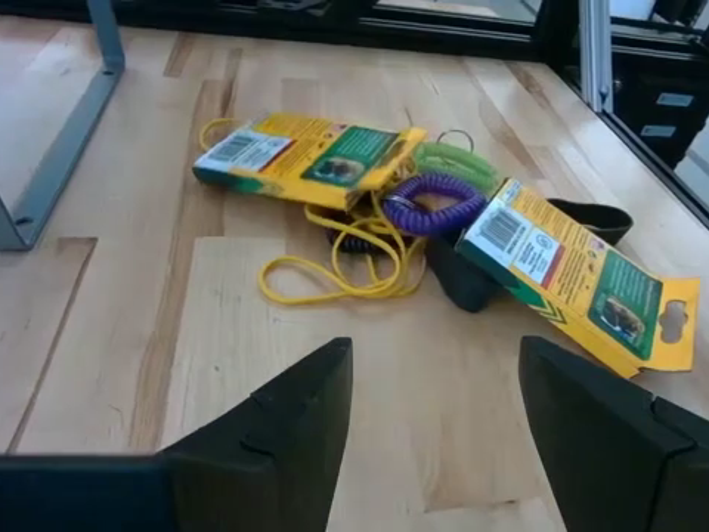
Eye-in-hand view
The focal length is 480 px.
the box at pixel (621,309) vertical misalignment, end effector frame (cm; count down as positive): 3.8
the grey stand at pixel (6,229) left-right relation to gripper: left
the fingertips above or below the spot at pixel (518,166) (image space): below
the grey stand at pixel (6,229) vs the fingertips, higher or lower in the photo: higher
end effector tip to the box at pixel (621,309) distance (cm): 14.7
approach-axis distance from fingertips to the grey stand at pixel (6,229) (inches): 3.8
